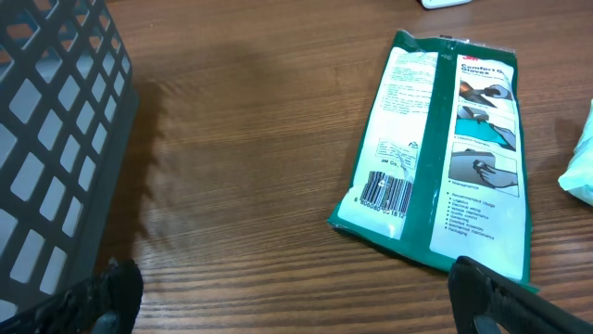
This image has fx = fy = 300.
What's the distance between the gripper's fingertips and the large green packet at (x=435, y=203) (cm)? 16.8 centimetres away.
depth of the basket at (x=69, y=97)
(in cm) Close to 21.0 centimetres.
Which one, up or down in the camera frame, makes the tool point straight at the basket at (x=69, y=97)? Camera frame says up.
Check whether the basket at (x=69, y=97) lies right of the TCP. No
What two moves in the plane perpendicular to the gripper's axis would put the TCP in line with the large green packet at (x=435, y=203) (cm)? Move the gripper 10.5 centimetres right and 5.2 centimetres down.
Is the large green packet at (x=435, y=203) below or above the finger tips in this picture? In the picture, the large green packet at (x=435, y=203) is above the finger tips.
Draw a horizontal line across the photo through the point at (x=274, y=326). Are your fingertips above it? Yes.
